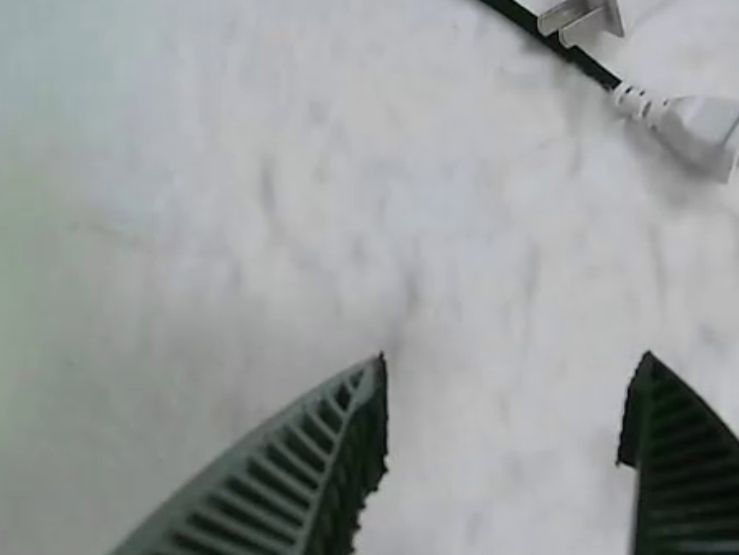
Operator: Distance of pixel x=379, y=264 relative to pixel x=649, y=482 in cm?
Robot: 9.4
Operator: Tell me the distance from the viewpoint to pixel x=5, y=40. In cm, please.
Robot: 20.7
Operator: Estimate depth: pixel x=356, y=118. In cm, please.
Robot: 18.7
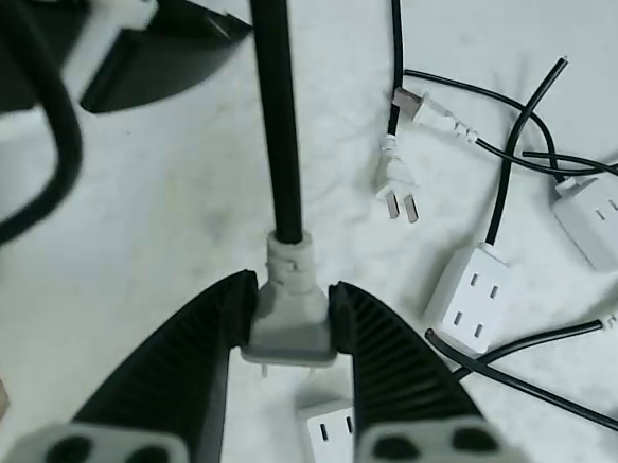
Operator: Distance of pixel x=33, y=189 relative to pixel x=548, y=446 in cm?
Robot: 28.7
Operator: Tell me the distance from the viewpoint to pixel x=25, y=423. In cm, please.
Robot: 20.5
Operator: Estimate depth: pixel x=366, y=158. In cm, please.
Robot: 28.2
